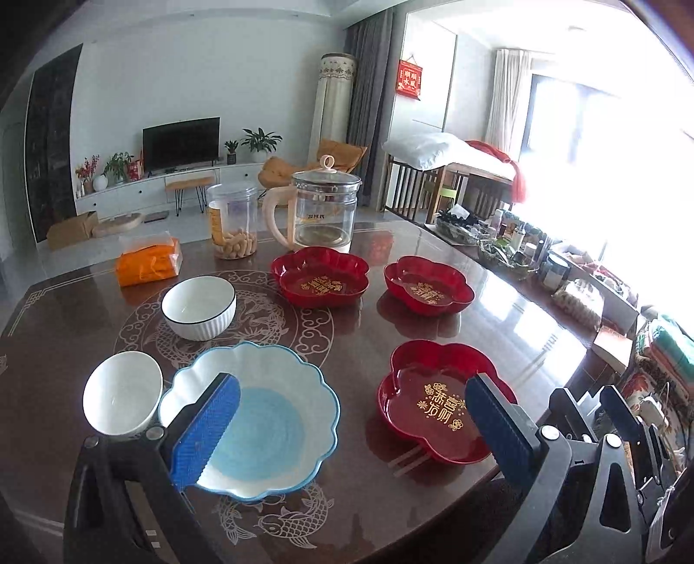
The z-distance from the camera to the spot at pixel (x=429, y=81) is 200 cm.
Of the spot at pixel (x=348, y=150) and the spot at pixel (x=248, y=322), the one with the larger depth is the spot at pixel (x=348, y=150).
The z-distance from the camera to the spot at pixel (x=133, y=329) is 33 cm.
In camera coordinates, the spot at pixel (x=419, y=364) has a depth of 35 cm.
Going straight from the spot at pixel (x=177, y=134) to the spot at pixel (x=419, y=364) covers 303 cm.
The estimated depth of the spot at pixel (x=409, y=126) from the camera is 225 cm.
